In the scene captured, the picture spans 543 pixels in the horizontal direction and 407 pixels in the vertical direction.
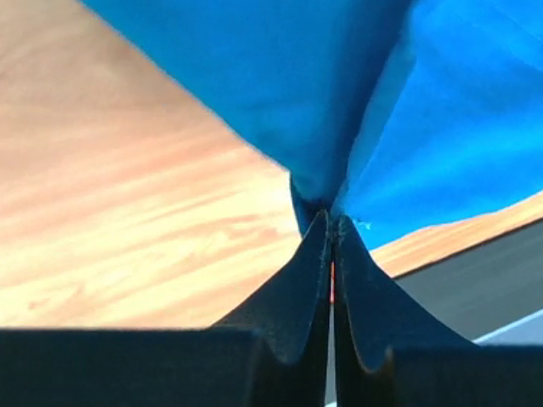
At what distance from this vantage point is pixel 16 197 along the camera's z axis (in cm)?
17.1

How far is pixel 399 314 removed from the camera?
8.5cm

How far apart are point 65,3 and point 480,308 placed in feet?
0.993

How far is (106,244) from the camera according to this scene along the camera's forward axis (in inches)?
7.82

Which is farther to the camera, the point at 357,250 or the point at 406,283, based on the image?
the point at 406,283

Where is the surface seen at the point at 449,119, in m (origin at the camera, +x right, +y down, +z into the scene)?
(0.055, -0.026, 0.166)

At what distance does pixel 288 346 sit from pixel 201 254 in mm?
150

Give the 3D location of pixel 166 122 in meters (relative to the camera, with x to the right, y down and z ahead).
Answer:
(-0.030, -0.024, 0.166)

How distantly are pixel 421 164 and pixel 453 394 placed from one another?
0.143m

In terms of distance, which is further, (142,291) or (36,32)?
(142,291)

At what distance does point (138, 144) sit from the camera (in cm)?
16.9

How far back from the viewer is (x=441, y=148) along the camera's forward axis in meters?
0.169

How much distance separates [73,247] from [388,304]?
13.4cm

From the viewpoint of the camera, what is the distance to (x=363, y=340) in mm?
74

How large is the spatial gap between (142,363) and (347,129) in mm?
137

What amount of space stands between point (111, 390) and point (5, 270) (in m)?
0.177

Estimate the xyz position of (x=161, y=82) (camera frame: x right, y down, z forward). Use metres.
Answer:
(-0.030, -0.033, 0.156)

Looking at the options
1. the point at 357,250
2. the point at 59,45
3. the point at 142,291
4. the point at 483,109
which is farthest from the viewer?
the point at 142,291

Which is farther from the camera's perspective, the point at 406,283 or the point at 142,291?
the point at 406,283

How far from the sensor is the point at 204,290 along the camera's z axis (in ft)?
0.783

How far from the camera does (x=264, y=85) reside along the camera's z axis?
0.153 metres

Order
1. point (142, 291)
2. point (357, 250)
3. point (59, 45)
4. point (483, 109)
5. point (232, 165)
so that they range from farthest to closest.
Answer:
1. point (142, 291)
2. point (232, 165)
3. point (483, 109)
4. point (59, 45)
5. point (357, 250)

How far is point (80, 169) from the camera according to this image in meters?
0.170
